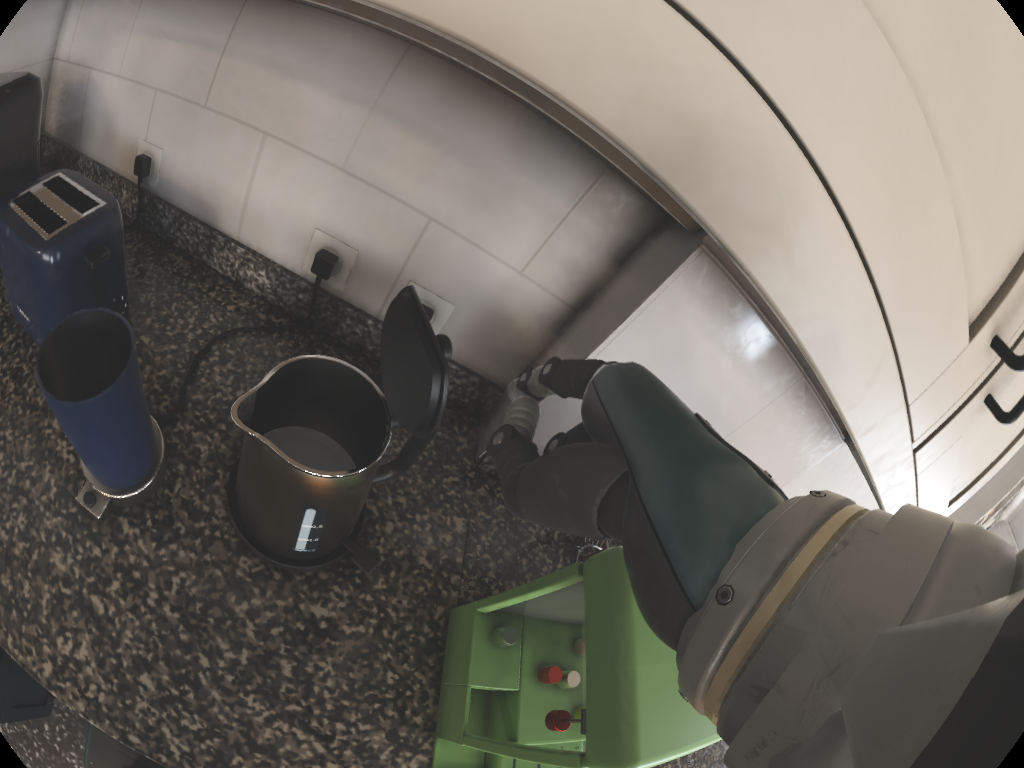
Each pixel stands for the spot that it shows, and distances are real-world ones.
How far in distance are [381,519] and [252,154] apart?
1.892 feet

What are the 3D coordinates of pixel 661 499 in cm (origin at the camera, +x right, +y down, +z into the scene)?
(3.4, 2.6, 7.7)

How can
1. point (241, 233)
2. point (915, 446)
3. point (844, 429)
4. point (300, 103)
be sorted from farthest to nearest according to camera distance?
point (844, 429) > point (241, 233) > point (300, 103) > point (915, 446)

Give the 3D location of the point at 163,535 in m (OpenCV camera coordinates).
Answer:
(-0.388, 0.169, 0.261)

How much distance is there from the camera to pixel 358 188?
44.4cm

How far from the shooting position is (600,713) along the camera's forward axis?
7.02 inches

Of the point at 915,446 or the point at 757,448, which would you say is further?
the point at 757,448

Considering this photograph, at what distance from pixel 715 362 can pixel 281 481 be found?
520mm

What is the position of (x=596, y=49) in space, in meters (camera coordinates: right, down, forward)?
(0.021, -0.085, 0.066)

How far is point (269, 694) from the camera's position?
232 mm

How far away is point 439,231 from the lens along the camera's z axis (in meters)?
0.488

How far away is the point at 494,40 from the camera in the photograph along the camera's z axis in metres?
0.066

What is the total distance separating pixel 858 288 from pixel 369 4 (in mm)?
196

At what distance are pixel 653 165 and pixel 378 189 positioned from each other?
0.473 metres

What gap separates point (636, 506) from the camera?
8.1cm

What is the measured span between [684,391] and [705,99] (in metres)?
0.480

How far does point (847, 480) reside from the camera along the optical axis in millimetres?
673

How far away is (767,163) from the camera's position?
0.079 metres

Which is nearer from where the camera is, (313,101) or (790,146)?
(790,146)

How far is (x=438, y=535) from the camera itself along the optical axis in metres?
0.495

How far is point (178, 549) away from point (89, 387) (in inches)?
8.05

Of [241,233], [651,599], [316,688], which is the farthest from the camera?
[241,233]
